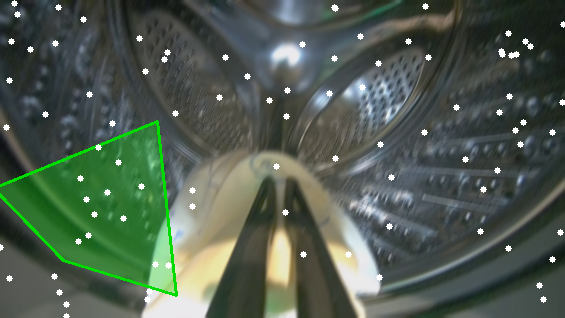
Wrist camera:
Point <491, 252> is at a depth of 5.3 inches.
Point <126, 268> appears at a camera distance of 6.5 inches.
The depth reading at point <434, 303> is 5.9 inches.
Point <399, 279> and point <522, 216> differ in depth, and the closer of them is point <522, 216>.
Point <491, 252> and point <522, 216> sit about 1.2 inches from each other.
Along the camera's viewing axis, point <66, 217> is 5.6 inches out.
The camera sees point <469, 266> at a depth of 5.6 inches.
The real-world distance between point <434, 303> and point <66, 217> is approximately 10.6 inches.
